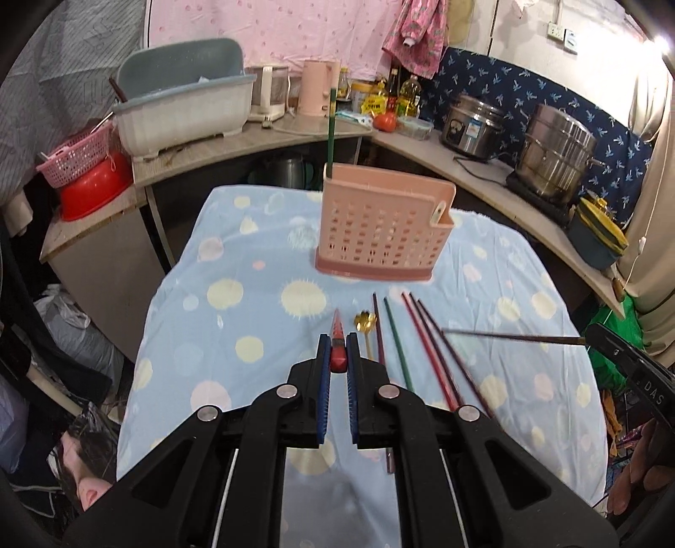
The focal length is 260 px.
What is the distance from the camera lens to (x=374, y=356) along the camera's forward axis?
30.0cm

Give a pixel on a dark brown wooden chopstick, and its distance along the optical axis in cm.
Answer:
(511, 336), 33.5 cm

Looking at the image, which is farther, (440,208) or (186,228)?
(186,228)

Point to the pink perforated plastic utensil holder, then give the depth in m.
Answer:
(382,235), 0.335 m

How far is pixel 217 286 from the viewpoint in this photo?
336mm

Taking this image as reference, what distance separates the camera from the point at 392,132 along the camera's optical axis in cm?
95.9

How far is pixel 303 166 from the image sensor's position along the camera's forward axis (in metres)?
0.902

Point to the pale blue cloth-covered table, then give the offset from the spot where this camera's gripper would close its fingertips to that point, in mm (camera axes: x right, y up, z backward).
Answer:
[236,321], offset (-128, -25, -174)

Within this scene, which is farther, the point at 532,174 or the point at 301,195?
the point at 532,174

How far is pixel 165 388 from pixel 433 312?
1.199 feet

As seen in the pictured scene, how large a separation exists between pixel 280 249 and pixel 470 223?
1.357 feet

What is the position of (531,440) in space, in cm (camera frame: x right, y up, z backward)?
(25.4, -22.0, -21.6)

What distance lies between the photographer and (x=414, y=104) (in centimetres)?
103.0

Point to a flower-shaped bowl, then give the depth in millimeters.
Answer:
(365, 327), 321 millimeters

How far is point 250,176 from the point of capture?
3.039 feet

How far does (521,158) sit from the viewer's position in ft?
2.320

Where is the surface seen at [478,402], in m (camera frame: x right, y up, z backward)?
(0.176, -0.161, -0.262)

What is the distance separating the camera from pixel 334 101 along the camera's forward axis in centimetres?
27.2

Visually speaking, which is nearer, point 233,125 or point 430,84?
point 233,125

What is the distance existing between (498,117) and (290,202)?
951 millimetres

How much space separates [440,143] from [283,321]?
1.069 metres
